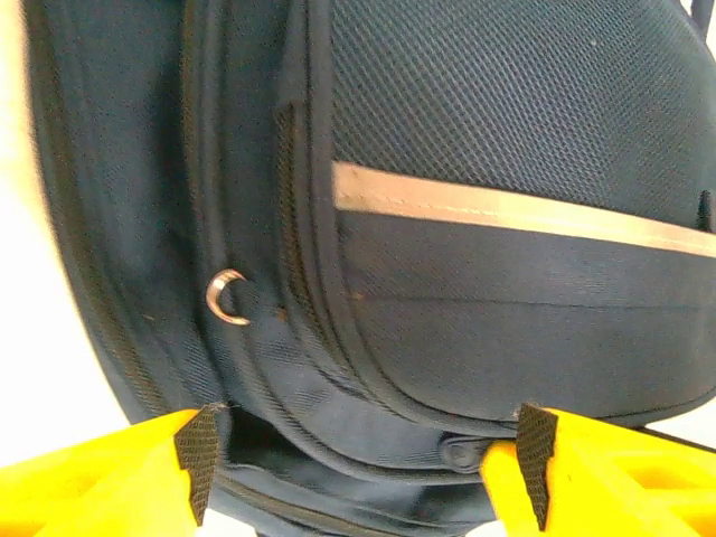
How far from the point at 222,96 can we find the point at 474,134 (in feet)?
0.208

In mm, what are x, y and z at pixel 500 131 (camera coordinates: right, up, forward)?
(37, 36, 114)

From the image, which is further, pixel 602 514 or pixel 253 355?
pixel 253 355

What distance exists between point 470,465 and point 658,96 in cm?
13.5

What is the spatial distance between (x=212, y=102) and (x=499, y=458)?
0.419 feet

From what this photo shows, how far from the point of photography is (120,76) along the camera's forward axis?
111 millimetres

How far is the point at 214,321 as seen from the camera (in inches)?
4.84

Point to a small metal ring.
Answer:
(227, 300)

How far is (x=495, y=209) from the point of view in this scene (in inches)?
4.60

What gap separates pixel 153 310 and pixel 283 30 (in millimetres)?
81

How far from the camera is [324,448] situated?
0.446 ft

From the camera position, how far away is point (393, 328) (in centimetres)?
11.6

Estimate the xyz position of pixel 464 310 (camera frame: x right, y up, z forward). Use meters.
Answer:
(0.029, -0.012, 0.121)

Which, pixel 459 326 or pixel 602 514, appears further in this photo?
pixel 459 326

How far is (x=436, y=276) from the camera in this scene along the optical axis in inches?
4.62

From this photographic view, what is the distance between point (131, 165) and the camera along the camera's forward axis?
116mm

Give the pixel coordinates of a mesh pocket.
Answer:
(503, 101)

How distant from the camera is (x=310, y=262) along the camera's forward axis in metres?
0.109
